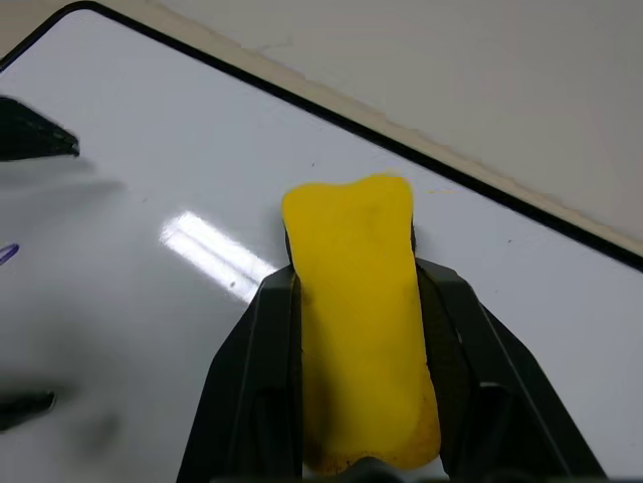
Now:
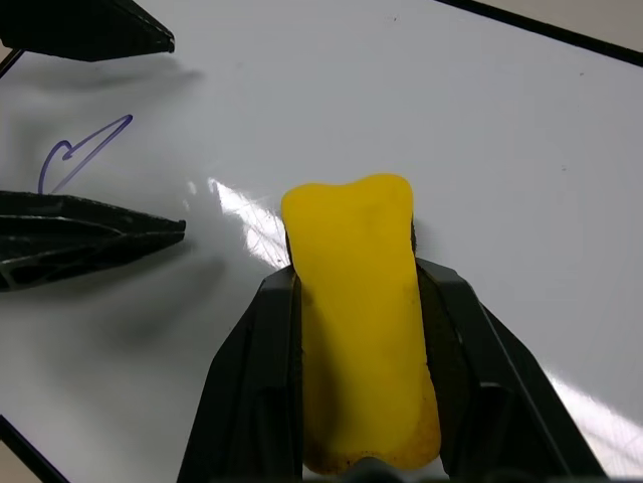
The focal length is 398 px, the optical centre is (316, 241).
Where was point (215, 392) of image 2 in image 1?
on the gripper
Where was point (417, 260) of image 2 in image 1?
on the gripper
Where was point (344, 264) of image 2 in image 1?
moved
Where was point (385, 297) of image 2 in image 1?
moved
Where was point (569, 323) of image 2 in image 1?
out of view
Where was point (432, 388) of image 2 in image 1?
on the gripper
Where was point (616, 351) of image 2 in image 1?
out of view
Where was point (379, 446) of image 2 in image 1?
moved
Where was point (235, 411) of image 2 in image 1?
on the gripper
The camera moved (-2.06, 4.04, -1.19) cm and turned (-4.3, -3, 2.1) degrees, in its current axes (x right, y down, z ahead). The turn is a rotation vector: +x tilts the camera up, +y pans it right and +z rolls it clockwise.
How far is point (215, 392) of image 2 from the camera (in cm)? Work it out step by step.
Same point in image 1: it moves with the camera, so can't triangulate
Depth by eye ~ 6.4 cm
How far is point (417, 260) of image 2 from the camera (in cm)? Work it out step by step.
Same point in image 1: it moves with the camera, so can't triangulate
Depth by eye ~ 9.9 cm
